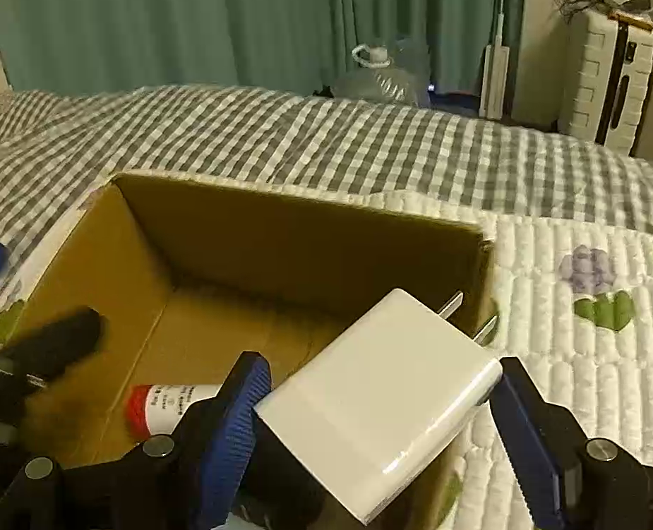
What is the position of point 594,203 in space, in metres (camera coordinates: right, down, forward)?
(0.220, -0.050, 0.309)

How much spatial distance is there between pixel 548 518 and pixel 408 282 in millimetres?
167

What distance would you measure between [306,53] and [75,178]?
1667 millimetres

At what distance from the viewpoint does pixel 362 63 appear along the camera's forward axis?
135.1 centimetres

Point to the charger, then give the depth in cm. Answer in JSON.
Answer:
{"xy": [381, 402], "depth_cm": 9.6}

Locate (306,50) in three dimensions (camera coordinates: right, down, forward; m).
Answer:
(-0.114, -0.968, 1.810)

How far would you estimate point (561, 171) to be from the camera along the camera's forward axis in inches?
13.59

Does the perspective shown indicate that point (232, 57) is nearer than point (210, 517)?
No

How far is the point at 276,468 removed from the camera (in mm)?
187

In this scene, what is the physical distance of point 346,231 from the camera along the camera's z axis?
0.683 feet

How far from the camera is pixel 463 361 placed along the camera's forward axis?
9.9cm

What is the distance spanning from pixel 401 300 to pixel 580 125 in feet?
5.327

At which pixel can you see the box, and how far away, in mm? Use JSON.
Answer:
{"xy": [310, 232], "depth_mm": 220}

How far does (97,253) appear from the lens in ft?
0.790

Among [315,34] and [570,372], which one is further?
[315,34]

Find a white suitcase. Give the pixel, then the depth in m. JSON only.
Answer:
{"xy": [601, 84], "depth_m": 1.209}

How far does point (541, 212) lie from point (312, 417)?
29.0 centimetres

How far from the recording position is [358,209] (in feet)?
0.638

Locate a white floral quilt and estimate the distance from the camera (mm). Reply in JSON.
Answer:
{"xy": [594, 337], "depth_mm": 237}

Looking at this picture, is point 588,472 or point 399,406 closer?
point 588,472

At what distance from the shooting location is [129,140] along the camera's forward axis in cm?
44.6
